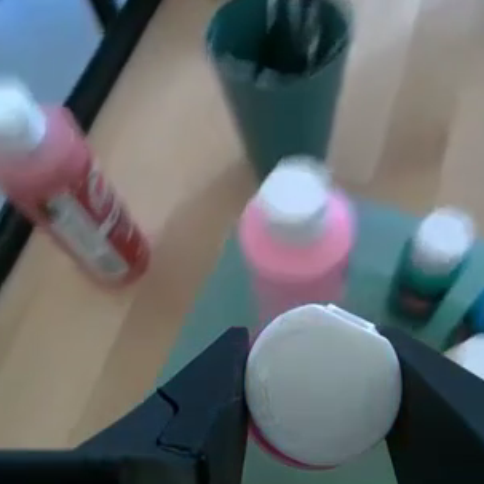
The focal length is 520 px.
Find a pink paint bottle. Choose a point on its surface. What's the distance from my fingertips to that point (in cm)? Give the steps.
Where the fingertips would meet: at (311, 351), depth ≈ 11.0 cm
Pink paint bottle: at (325, 387), depth ≈ 8.5 cm
Ahead = object depth − fingertip depth = 8.5 − 11.0 = -2.5 cm
Right of the fingertips ≈ 0.0 cm
Down from the fingertips ≈ 0.2 cm
Straight-line distance = √(ahead² + right² + down²) = √((-2.5)² + 0.0² + 0.2²) = 2.5 cm
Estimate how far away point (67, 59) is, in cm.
171.2
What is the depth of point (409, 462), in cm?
8.4
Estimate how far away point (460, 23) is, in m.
0.453
